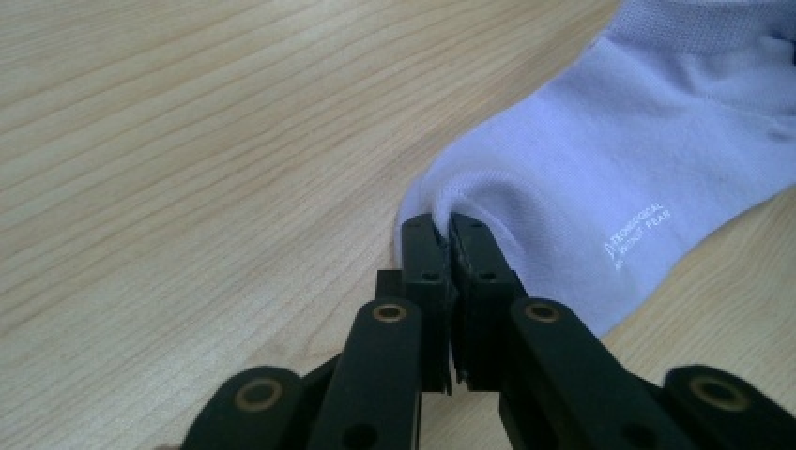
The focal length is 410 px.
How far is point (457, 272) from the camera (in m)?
0.09
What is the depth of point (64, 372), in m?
0.11
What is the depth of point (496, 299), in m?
0.08
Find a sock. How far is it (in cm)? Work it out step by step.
Pixel: (603, 173)
Opposite edges: (564, 73), (699, 239)
Apparent span = √((699 − 564)² + (239 − 73)²) = 214 px
Actual span ≈ 8.4 cm
Distance = focal length × actual span ÷ apparent span = 410 × 8.4 ÷ 214 = 16.1 cm
